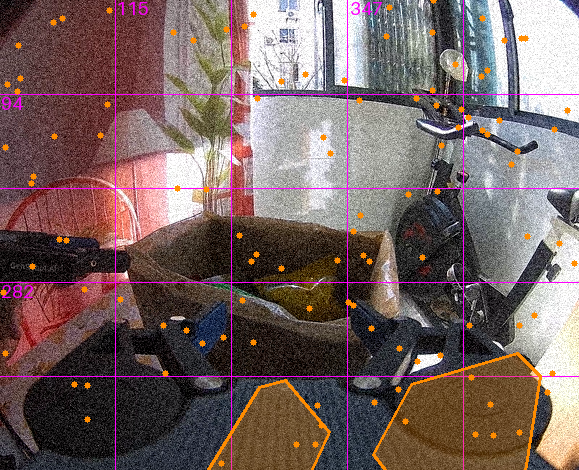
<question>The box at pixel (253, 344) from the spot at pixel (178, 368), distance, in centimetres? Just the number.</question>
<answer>17.3</answer>
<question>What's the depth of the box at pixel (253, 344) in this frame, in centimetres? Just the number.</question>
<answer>22.7</answer>
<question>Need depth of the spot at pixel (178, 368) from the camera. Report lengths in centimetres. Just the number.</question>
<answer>6.4</answer>
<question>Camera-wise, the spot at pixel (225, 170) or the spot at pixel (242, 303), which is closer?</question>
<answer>spot at pixel (242, 303)</answer>
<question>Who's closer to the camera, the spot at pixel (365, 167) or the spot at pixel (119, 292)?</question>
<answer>spot at pixel (119, 292)</answer>
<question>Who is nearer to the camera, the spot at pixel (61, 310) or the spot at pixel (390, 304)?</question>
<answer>spot at pixel (390, 304)</answer>
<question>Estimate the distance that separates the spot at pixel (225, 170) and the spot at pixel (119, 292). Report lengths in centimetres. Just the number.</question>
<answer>53.1</answer>
